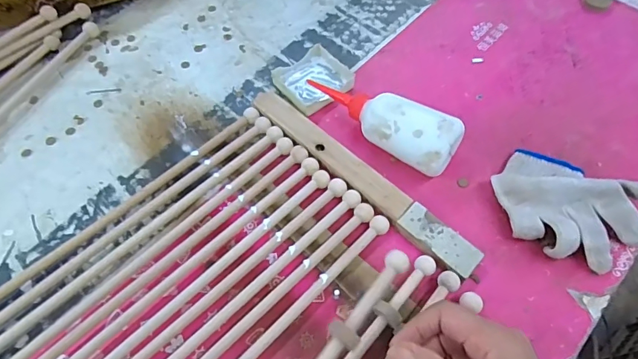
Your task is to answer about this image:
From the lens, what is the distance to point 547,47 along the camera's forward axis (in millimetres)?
542

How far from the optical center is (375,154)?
469 millimetres

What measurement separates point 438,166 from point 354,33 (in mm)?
239

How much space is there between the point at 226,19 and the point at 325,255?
35.9 cm

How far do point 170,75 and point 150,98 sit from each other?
41 mm

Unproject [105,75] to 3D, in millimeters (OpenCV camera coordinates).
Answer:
(-265, -129, 532)

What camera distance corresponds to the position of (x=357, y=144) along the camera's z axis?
0.478 m

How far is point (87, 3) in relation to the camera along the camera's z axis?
564mm

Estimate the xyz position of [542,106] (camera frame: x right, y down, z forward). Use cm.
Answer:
(26.2, -8.5, 50.3)

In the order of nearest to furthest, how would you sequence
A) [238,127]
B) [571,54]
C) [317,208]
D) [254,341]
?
1. [254,341]
2. [317,208]
3. [238,127]
4. [571,54]

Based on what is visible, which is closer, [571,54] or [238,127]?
[238,127]

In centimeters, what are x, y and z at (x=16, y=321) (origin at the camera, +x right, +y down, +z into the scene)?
(-27.4, 12.8, 38.9)

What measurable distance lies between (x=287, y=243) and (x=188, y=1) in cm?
38.7

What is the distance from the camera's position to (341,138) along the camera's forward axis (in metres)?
0.485

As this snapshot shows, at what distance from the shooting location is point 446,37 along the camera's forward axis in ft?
1.826

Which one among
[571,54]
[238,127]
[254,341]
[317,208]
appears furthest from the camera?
[571,54]

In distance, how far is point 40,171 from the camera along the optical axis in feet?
1.536

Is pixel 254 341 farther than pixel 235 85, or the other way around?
pixel 235 85

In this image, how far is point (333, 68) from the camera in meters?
0.526

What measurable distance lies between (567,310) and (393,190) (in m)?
0.190

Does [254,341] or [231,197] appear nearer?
[254,341]

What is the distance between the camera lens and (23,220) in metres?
0.440

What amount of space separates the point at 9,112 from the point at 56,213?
15.5 cm
